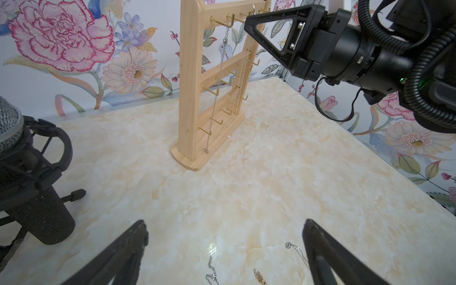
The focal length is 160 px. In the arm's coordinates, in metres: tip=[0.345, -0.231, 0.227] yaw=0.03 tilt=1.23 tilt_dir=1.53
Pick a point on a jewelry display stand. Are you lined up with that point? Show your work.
Jewelry display stand: pixel (190, 152)
Spot straight below the gripper: (199, 273)
Gap right in the picture ≈ -0.041 m
Gap up in the picture ≈ 0.185 m
Picture right, in the arm's axes = (cos(yaw), sin(yaw)) = (cos(0.03), sin(0.03)) = (1.000, 0.030)
Picture up, in the arm's axes = (-sin(yaw), cos(yaw)) = (-0.030, 1.000)
Move = gap right * picture right + gap up * picture up = -0.041 * (1.000, 0.030) + 0.185 * (-0.030, 1.000) = (-0.047, 0.184) m
Target = tip + move = (0.345, -0.231) + (-0.047, 0.184) = (0.298, -0.047) m
Distance to move = sqrt((-0.047)^2 + 0.184^2) = 0.190 m
Lined up (within 0.02 m)? 0.190 >= 0.02, so no
